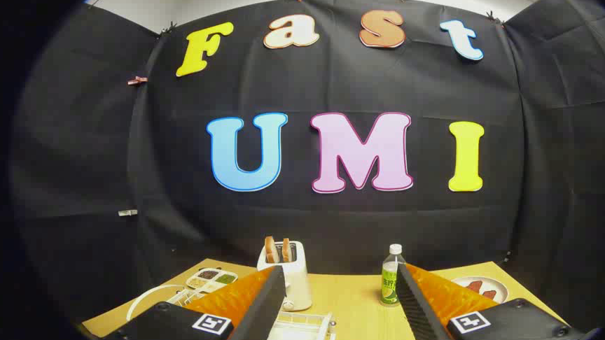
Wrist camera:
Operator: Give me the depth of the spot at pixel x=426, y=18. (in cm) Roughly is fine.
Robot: Somewhere near 69 cm.
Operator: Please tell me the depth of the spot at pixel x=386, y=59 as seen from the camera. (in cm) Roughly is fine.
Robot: It's about 73 cm away.
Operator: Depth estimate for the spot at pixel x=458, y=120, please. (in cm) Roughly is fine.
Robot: It's 69 cm away.
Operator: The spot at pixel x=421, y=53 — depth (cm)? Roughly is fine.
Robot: The depth is 71 cm.
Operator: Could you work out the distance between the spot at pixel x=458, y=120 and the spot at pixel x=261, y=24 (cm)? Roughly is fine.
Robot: It's about 95 cm.
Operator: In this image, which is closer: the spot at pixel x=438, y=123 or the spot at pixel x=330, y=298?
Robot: The spot at pixel x=330, y=298 sits closer.
